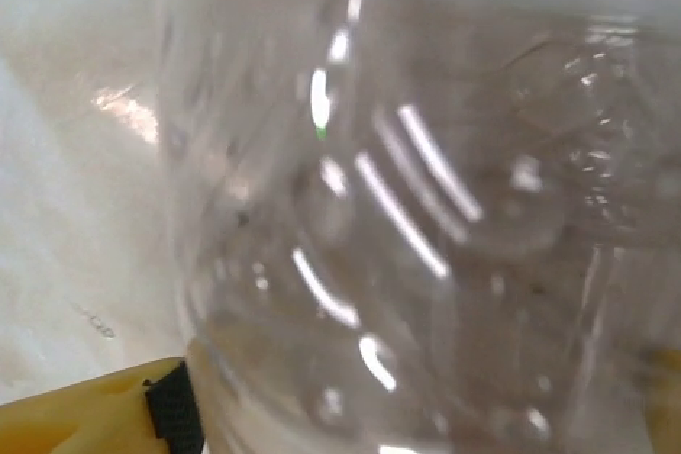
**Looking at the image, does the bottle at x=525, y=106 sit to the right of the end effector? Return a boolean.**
true

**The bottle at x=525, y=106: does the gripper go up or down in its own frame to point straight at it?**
up

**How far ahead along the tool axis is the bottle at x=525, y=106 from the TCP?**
around 1cm

